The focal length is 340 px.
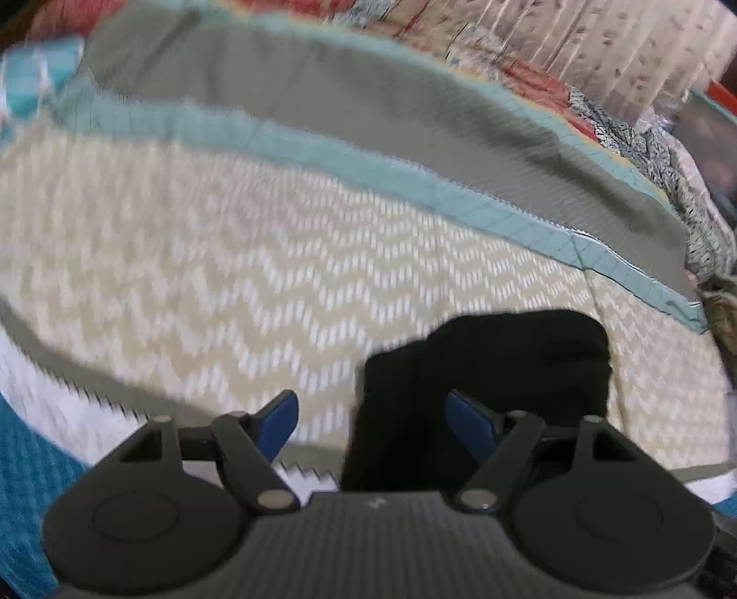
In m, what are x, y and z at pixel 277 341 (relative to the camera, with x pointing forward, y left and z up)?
(0.216, 0.064, -0.015)

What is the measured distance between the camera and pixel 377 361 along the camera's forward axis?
0.743 feet

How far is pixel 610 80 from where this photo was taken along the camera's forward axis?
905 millimetres

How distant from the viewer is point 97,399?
149mm

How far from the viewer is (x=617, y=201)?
53.8 cm

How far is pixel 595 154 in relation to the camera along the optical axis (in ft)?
1.756

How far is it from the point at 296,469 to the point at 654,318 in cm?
52.9

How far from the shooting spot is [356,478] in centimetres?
17.7

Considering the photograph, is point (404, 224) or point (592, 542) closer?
point (592, 542)

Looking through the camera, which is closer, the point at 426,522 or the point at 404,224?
the point at 426,522

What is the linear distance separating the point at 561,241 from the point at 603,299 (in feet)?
0.349

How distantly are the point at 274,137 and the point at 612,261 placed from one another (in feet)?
1.674

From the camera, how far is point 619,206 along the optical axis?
0.541 metres

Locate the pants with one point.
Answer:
(506, 368)

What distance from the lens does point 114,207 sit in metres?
0.234

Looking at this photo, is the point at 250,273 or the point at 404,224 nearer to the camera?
the point at 250,273

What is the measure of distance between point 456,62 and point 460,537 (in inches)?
31.20

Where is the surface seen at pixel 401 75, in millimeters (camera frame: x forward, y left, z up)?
(460, -40, 394)
